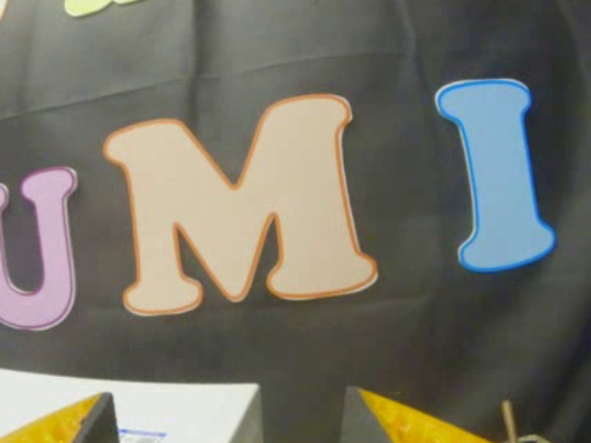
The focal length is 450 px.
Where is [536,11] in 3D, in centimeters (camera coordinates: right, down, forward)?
(45.4, -41.4, 62.7)

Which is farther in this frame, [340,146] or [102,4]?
[102,4]

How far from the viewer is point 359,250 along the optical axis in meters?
0.62

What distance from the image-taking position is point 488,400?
0.59 m

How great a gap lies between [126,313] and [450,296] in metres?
0.48

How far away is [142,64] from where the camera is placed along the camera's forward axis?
0.68 meters

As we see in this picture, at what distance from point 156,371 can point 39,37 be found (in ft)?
2.50

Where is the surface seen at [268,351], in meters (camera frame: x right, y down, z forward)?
(-0.034, 0.211, 0.615)

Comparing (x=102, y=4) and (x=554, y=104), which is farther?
(x=102, y=4)

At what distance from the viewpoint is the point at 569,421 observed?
583mm

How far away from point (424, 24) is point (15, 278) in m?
0.85

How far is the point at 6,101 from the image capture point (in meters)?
0.71

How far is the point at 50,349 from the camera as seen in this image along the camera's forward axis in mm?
643

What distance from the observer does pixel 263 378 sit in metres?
0.61

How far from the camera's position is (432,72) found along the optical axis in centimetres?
63.1

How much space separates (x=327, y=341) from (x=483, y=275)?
25.0cm

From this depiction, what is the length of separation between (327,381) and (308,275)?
18.0cm

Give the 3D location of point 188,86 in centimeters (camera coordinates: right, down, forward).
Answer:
(-16.3, -24.2, 65.5)

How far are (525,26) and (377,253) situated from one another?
51.7 cm

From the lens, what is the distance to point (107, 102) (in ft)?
2.20

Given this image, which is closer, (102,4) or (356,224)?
(356,224)
